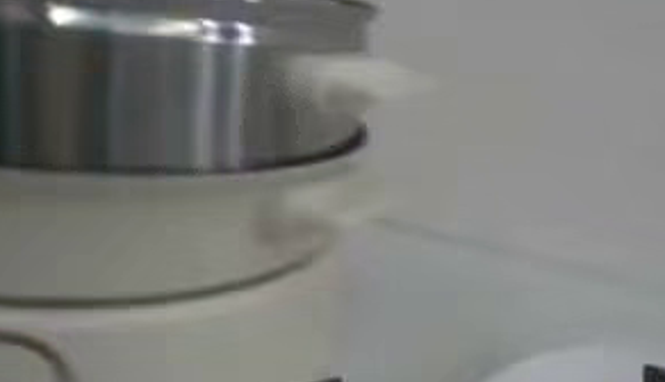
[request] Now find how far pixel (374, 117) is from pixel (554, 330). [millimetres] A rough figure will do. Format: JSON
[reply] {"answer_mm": 257}
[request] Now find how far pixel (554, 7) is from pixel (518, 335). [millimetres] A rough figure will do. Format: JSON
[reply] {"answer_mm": 280}
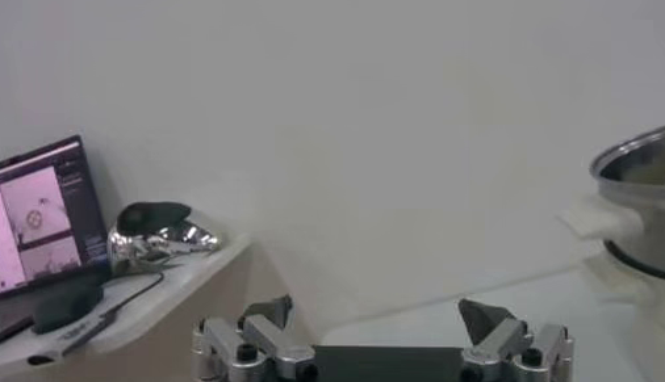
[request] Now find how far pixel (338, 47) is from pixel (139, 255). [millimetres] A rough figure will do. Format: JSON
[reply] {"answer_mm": 476}
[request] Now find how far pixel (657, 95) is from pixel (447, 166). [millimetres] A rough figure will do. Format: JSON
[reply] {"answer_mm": 332}
